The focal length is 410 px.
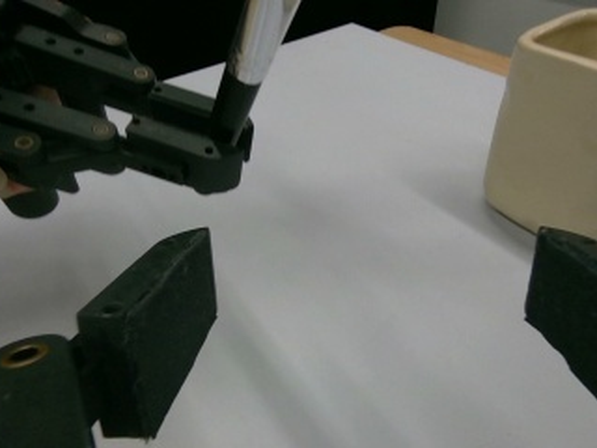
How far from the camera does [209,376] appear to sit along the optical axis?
0.197 m

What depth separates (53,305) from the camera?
24.2cm

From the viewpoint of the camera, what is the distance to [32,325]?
0.764ft

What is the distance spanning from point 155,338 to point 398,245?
7.53 inches

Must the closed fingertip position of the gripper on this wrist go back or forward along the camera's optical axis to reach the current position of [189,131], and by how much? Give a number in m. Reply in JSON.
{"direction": "forward", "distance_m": 0.039}

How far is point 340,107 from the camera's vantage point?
1.261ft

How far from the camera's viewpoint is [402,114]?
1.191ft

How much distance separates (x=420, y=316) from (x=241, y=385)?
3.73 inches

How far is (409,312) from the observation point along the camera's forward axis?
209 mm

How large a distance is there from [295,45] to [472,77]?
228mm

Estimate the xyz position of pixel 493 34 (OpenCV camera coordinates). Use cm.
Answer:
(71.3, -69.4, 141.4)

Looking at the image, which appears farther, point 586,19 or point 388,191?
point 388,191

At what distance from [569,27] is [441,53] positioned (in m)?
0.320

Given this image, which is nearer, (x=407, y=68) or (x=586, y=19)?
(x=586, y=19)

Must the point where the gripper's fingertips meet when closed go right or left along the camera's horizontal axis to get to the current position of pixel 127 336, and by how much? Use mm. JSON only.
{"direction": "left", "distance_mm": 46}

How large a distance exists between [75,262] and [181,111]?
15.7cm

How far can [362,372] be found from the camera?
0.188 m

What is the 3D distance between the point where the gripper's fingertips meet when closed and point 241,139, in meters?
0.075

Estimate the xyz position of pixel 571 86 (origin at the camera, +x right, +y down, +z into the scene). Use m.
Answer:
(0.125, -0.063, 0.174)

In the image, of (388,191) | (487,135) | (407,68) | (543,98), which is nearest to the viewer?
(543,98)

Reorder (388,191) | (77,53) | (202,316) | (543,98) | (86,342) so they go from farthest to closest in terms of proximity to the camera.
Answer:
(388,191)
(543,98)
(77,53)
(202,316)
(86,342)

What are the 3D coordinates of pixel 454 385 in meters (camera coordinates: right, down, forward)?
(0.071, 0.073, 0.177)

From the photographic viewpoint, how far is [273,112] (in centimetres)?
38.9

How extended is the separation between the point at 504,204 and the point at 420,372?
4.79 inches

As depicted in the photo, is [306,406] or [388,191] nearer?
[306,406]

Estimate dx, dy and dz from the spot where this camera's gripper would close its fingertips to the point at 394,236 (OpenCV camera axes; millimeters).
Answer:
(41, 1, 140)

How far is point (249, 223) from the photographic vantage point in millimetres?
276
